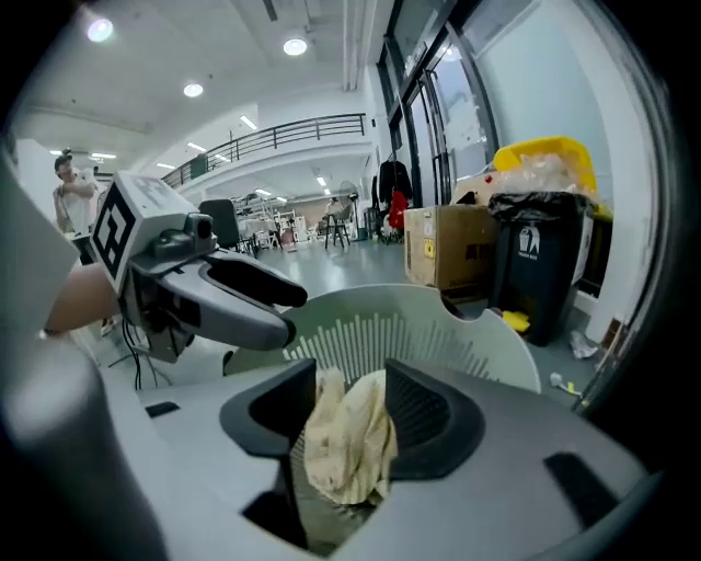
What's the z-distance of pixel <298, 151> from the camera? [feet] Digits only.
12.1
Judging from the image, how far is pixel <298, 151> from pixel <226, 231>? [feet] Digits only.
12.5
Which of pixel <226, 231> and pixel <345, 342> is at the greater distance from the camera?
pixel <226, 231>
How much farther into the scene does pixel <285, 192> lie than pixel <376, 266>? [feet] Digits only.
11.6
